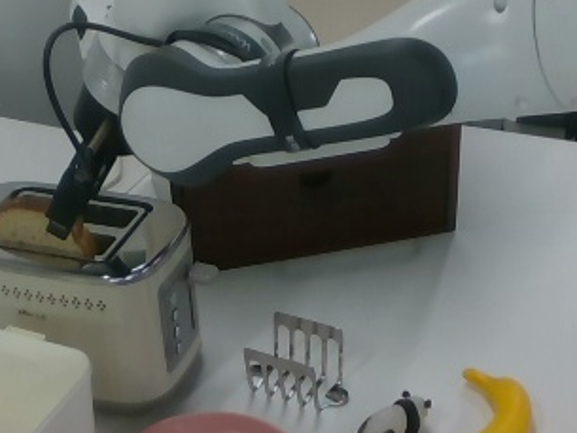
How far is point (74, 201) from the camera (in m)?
1.00
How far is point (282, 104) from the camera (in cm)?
75.3
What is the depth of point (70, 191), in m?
1.00
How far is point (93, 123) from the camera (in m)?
0.98
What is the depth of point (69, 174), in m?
0.99
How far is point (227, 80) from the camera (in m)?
0.77
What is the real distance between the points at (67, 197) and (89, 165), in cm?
3.5
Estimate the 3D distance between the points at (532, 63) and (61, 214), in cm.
47.2
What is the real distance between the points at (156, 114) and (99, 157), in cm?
21.4
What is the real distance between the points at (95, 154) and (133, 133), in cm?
19.0
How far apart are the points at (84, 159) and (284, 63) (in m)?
0.31
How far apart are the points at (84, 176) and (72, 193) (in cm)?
1.8
